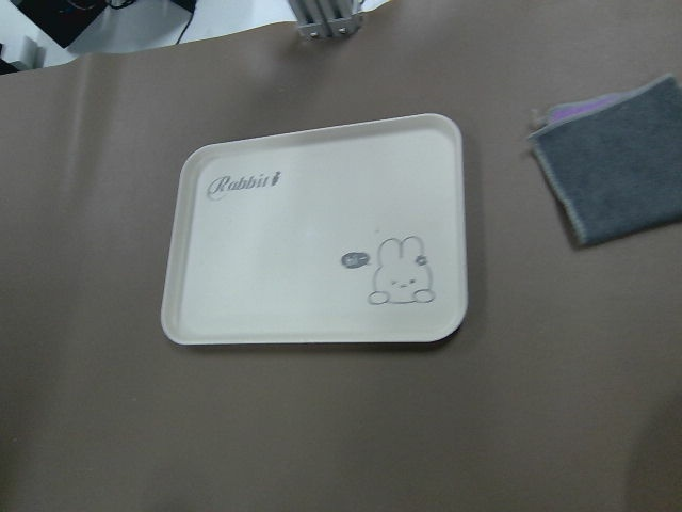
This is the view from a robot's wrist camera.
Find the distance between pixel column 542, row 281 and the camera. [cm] It's roughly 41.8 cm from the lens.
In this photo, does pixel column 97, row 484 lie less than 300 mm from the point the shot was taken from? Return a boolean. false
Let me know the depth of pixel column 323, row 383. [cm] Its depth is about 44.9 cm.
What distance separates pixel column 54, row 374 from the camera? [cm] Depth: 53.9 cm.
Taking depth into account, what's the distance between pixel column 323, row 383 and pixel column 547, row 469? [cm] Somewhere around 19.5 cm.
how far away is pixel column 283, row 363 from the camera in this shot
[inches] Close to 18.3 in.
